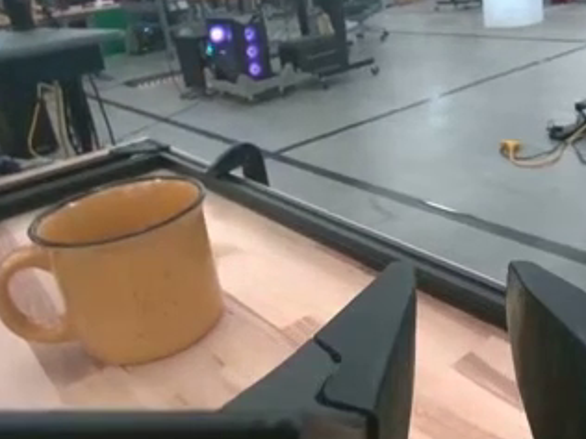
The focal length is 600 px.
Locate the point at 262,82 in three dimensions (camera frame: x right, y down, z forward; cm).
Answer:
(-23.5, -113.5, 502.6)

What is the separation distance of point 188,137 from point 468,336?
3.99 meters

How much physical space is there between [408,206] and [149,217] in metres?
2.31

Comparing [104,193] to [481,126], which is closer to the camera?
[104,193]

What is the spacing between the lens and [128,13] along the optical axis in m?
5.13

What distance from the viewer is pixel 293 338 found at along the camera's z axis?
41.9 centimetres

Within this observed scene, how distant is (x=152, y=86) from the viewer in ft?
18.69

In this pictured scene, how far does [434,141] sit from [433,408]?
319.7cm

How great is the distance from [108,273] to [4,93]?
82.6 cm

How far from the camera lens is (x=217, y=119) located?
458.4 cm

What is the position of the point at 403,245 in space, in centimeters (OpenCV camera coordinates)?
(9.0, 2.1, 48.1)

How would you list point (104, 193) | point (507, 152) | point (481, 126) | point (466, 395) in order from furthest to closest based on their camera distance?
point (481, 126), point (507, 152), point (104, 193), point (466, 395)

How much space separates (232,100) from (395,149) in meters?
2.04

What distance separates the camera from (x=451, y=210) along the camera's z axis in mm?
2562

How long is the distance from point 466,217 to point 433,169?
598mm

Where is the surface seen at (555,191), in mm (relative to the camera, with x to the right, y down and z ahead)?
(1173, -120, 2540)

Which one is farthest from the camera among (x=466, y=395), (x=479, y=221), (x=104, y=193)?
(x=479, y=221)

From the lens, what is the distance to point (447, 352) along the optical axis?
1.218 feet

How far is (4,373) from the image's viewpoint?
17.74 inches

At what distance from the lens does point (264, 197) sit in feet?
2.08

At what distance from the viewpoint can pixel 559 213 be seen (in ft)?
7.72

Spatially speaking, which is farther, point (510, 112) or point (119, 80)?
point (119, 80)

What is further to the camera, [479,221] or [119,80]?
[119,80]
